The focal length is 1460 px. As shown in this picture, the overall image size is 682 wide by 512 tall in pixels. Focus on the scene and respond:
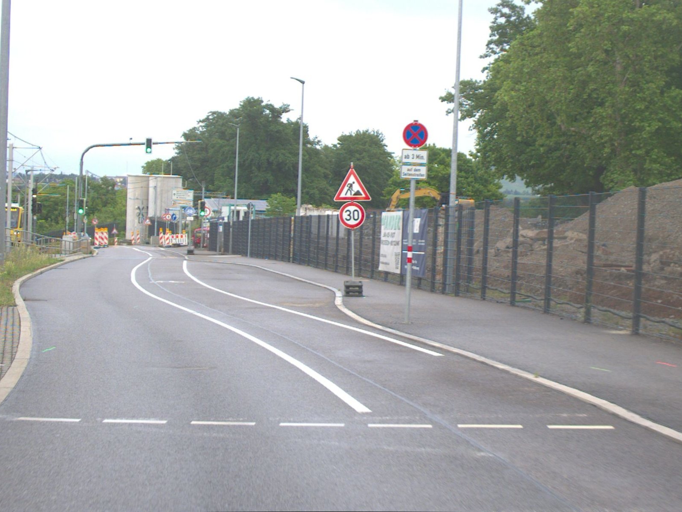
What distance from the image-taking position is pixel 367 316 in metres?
24.9

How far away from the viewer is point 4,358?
1654 centimetres

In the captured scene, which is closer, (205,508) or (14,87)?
(205,508)

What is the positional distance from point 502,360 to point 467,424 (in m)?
5.17

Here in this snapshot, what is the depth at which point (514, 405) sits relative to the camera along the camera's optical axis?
12634 millimetres

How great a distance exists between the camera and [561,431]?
11.3 metres

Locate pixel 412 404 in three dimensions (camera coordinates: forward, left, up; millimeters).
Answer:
(12695, -621, -1282)

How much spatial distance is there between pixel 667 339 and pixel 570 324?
305 centimetres

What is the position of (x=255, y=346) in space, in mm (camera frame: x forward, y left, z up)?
(18883, 1107, -1156)

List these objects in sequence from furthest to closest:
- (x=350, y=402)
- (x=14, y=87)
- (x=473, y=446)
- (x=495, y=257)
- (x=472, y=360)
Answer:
(x=14, y=87) → (x=495, y=257) → (x=472, y=360) → (x=350, y=402) → (x=473, y=446)

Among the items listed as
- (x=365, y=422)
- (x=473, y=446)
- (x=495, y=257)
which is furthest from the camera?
(x=495, y=257)

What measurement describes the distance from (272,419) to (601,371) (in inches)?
194

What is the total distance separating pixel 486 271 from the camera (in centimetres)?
3232

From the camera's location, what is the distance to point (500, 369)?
625 inches

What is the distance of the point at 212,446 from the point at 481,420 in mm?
2540

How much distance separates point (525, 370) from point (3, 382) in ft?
17.6

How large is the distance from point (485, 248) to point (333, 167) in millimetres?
3934

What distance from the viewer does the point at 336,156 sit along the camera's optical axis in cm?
3280

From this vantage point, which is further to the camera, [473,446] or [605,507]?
[473,446]

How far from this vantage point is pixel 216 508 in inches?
315

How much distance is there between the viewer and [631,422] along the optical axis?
11678 millimetres

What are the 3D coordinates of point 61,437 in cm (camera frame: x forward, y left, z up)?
(1072, 205, -132)
